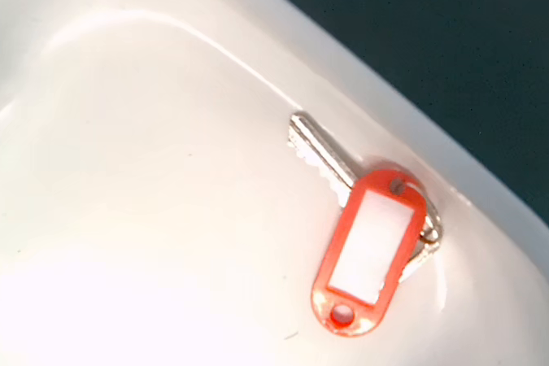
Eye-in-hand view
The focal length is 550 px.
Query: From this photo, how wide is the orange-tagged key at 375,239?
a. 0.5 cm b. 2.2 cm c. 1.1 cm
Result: b.
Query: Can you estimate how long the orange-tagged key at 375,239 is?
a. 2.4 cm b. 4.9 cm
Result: b.
